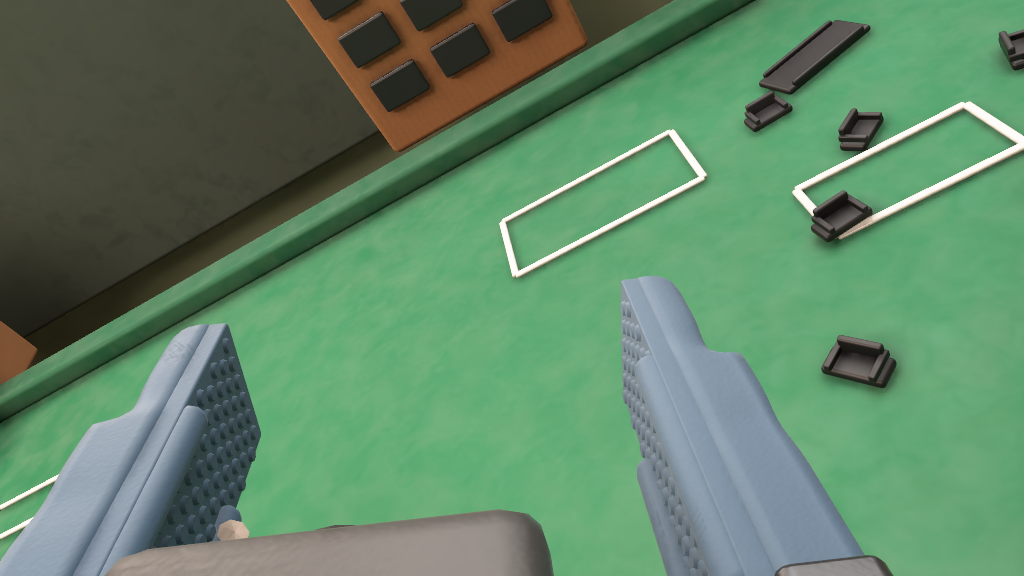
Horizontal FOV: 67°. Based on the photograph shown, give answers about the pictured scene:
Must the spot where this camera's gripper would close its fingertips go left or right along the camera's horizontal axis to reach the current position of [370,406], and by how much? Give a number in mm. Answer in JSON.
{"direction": "left", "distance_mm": 131}

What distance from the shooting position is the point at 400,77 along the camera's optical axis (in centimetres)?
111.3

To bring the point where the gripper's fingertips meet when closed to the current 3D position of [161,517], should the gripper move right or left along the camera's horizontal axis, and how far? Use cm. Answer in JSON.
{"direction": "left", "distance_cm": 3.3}

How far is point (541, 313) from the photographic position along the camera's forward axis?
767mm

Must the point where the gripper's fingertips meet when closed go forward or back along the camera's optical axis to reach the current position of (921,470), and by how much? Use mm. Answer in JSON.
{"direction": "forward", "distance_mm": 326}

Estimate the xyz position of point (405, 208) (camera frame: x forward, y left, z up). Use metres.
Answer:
(1.064, 0.147, 0.110)

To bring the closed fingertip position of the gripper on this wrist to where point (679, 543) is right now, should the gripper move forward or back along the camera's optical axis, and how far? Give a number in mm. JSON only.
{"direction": "back", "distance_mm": 38}

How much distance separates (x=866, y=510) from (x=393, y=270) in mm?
629

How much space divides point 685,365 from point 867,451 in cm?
44.9

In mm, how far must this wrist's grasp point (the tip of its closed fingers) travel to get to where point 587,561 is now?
440

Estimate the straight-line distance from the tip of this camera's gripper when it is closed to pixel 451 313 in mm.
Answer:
686

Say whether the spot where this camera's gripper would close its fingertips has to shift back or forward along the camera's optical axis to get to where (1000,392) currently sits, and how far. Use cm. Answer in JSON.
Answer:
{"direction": "forward", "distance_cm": 33.6}

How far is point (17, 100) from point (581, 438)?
3.942 ft

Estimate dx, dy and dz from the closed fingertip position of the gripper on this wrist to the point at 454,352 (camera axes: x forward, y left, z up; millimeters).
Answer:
(634, 43, -52)

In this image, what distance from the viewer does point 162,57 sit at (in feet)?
4.251

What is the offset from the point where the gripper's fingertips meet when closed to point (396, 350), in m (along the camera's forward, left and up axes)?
(0.686, 0.111, -0.054)

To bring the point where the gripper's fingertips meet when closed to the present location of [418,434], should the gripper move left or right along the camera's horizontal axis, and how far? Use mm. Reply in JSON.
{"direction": "left", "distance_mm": 73}

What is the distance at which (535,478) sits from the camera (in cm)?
62.7

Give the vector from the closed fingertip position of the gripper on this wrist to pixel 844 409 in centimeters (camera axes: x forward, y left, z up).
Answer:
(38.0, -24.8, -7.0)

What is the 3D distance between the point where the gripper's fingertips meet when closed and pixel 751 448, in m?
0.072
